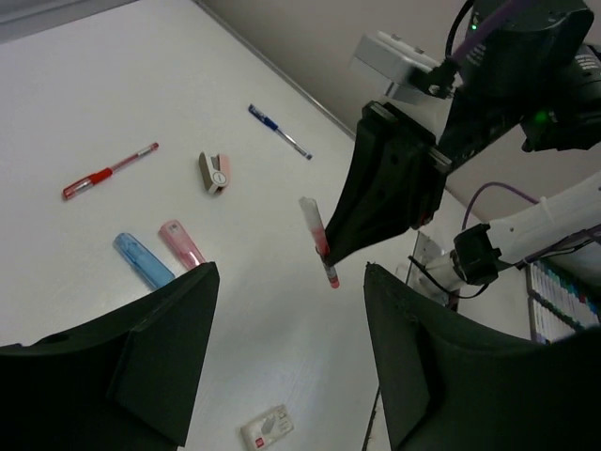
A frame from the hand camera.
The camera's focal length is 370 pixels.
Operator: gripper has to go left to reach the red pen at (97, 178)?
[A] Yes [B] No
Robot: A
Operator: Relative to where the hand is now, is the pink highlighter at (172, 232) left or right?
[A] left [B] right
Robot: A
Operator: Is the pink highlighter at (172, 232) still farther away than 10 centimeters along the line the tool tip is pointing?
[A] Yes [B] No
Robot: A
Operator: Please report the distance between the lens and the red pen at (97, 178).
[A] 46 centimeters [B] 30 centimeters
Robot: A
